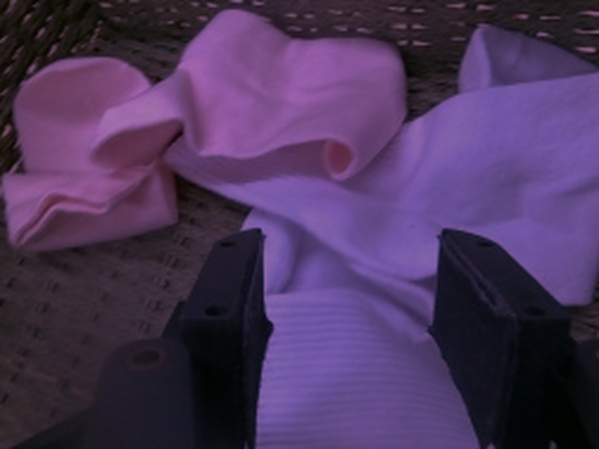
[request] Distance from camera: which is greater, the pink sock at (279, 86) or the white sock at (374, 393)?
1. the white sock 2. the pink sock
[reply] 2. the pink sock
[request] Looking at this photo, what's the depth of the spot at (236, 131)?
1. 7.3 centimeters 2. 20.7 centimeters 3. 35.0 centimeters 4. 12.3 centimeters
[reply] 2. 20.7 centimeters
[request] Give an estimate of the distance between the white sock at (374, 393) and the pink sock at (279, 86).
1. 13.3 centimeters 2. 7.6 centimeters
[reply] 1. 13.3 centimeters
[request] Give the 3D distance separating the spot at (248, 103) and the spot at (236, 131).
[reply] 1.7 centimeters
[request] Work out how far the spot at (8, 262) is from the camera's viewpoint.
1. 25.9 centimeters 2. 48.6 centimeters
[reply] 1. 25.9 centimeters
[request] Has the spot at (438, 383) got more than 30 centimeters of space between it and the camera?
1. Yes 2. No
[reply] 2. No
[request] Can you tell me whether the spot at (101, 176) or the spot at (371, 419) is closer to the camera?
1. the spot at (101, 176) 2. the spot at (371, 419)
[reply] 2. the spot at (371, 419)
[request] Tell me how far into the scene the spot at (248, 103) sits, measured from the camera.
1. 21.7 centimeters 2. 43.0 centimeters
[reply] 1. 21.7 centimeters
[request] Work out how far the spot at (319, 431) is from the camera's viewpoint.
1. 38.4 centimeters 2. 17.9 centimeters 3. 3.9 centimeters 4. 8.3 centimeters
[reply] 2. 17.9 centimeters
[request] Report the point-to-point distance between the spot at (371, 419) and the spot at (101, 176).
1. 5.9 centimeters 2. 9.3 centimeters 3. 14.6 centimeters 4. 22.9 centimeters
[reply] 3. 14.6 centimeters
